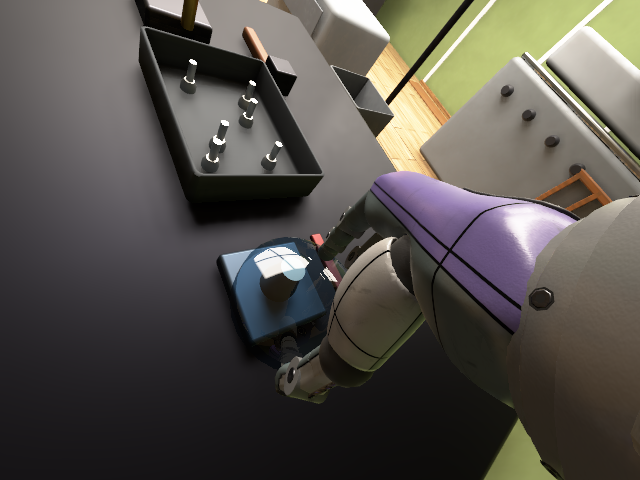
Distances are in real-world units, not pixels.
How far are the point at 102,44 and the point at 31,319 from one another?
449 millimetres

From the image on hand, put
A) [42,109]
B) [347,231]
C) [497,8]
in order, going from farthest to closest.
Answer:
1. [497,8]
2. [42,109]
3. [347,231]

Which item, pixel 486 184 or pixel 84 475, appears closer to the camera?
pixel 84 475

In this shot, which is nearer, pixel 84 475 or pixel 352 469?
pixel 84 475

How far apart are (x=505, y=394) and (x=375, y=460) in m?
0.379

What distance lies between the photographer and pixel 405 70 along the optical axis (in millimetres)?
4333

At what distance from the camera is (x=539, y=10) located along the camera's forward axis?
10.720 ft

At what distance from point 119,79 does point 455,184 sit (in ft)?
9.173

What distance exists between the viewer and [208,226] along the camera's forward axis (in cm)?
39.5

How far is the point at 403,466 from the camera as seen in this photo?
364mm

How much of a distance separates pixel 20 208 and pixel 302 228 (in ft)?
1.107

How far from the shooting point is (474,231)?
67mm

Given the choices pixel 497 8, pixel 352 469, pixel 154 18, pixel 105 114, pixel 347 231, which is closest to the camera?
pixel 347 231

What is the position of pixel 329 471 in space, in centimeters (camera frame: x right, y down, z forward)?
(1.1, 25.7, 31.8)

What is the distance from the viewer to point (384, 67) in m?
3.861

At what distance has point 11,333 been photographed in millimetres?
246

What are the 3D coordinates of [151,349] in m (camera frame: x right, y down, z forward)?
(-0.171, 0.111, 0.291)

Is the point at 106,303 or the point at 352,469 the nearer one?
the point at 106,303

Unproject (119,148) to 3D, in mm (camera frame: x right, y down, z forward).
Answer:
(-270, -123, 386)

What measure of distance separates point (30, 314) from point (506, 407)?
696mm

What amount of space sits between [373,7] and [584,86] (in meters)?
3.085

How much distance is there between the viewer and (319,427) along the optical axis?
1.103ft

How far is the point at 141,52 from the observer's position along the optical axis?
0.456 metres
